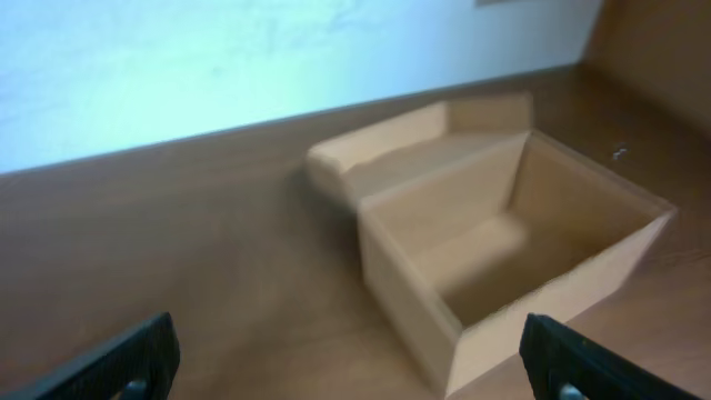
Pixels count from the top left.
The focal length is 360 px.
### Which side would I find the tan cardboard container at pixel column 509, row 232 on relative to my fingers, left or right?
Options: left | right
right

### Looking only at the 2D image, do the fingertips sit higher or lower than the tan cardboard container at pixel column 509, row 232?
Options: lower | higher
lower

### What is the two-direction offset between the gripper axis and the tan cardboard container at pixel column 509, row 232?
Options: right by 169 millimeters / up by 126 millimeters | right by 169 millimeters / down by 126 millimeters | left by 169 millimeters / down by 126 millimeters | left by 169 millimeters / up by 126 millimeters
right by 169 millimeters / down by 126 millimeters

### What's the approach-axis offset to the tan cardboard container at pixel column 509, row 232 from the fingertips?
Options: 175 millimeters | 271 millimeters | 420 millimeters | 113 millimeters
271 millimeters

